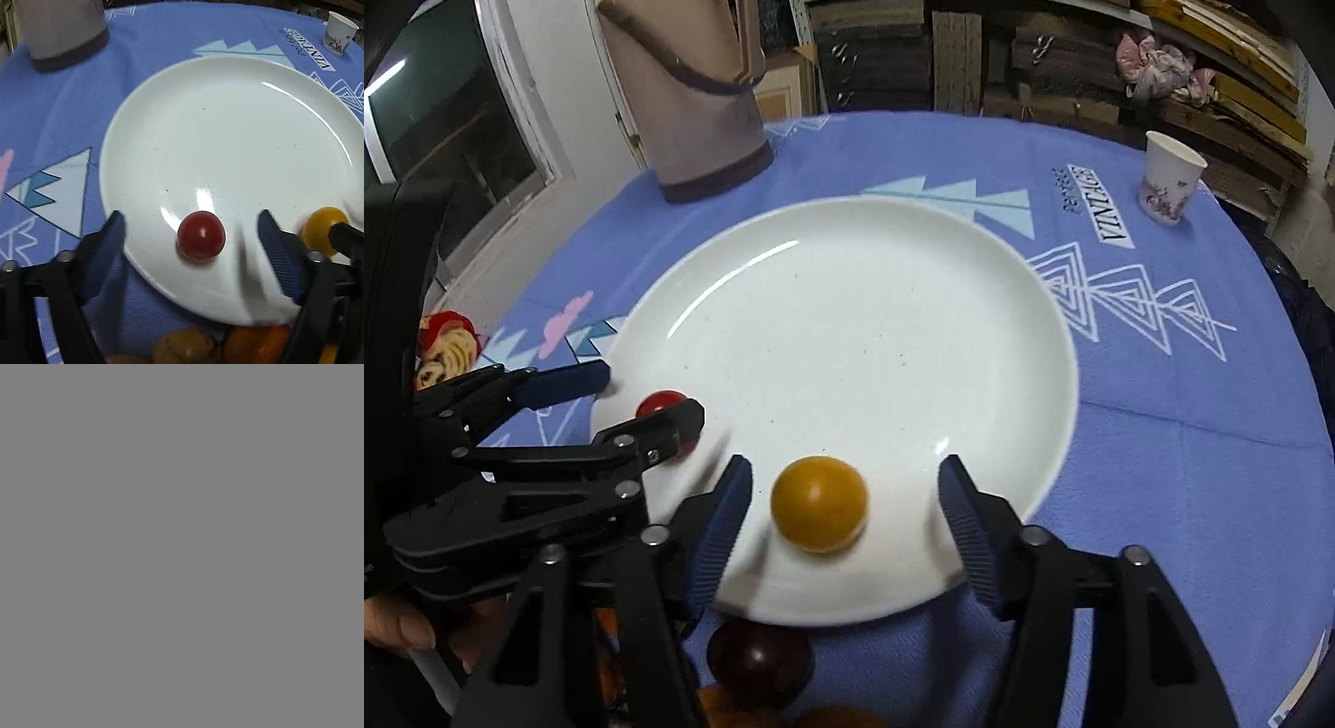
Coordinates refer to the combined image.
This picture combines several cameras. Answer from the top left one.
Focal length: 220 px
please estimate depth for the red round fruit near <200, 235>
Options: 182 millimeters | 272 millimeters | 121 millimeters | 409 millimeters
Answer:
121 millimeters
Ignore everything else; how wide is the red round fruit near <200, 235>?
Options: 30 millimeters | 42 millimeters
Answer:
30 millimeters
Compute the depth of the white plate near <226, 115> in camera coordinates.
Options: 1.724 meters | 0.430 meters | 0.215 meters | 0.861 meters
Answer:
0.215 meters
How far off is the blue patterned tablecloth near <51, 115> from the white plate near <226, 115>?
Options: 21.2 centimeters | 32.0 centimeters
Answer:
21.2 centimeters
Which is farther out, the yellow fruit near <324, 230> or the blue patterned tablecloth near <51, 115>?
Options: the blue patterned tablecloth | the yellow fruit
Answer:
the blue patterned tablecloth
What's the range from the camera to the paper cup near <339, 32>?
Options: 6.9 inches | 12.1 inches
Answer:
12.1 inches
